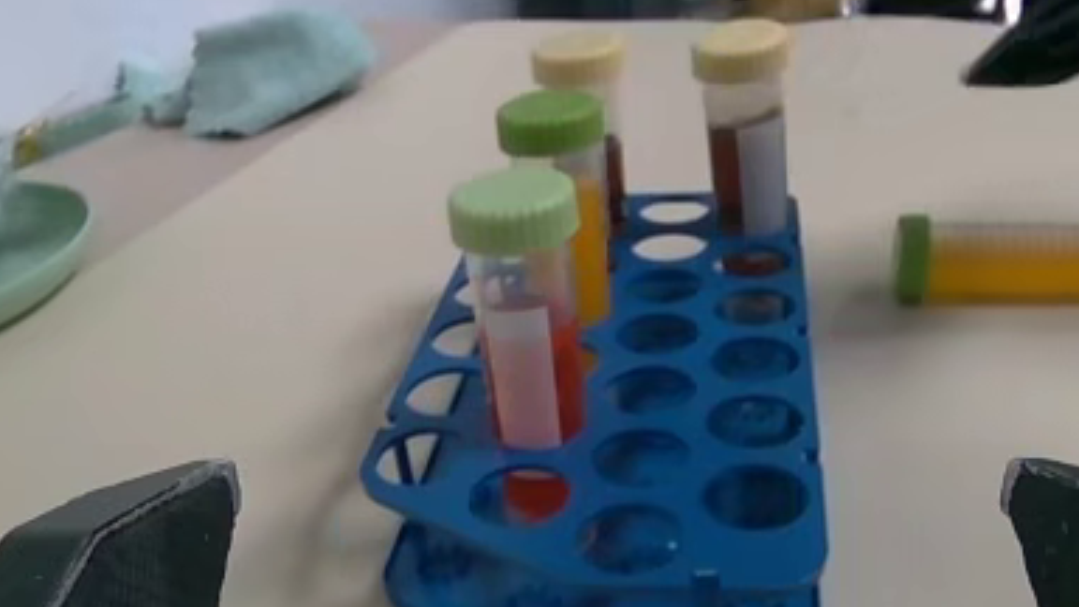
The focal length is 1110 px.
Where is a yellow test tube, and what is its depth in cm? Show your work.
Position in the image: (948, 259)
Opposite edges: (1045, 223), (1045, 302)
Size in pixels = 302 - 223 = 79 px
True size: about 3.1 cm
Depth = focal length * true size / size in pixels = 1110 * 3.1 / 79 = 43.6 cm
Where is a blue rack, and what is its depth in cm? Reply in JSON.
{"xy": [672, 540], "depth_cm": 28.1}
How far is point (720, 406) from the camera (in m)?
0.322
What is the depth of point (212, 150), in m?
0.734
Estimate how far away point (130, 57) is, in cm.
84.5
